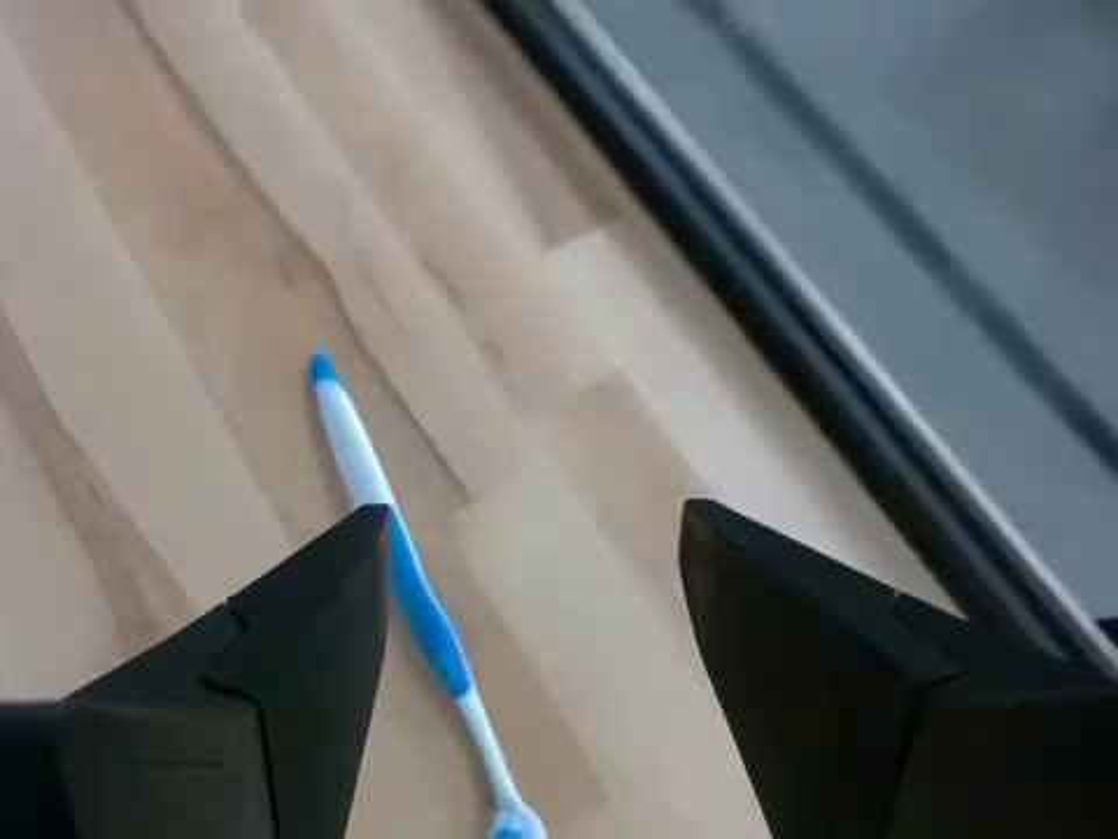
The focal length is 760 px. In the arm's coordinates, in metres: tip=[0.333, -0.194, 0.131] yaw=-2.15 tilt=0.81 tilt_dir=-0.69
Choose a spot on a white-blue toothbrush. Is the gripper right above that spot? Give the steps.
White-blue toothbrush: pixel (411, 586)
Where the gripper would land: (467, 661)
Gap right in the picture ≈ -0.018 m
Gap up in the picture ≈ 0.022 m
Picture right, in the arm's axes = (cos(yaw), sin(yaw)) = (cos(-2.15), sin(-2.15)) = (-0.547, -0.837)
Picture up, in the arm's axes = (-sin(yaw), cos(yaw)) = (0.837, -0.547)
Move = gap right * picture right + gap up * picture up = -0.018 * (-0.547, -0.837) + 0.022 * (0.837, -0.547) = (0.028, 0.003) m
Target = tip + move = (0.333, -0.194) + (0.028, 0.003) = (0.361, -0.191) m
Length of the move = sqrt(0.028^2 + 0.003^2) = 0.028 m
Lined up (within 0.02 m)? 0.028 >= 0.02, so no
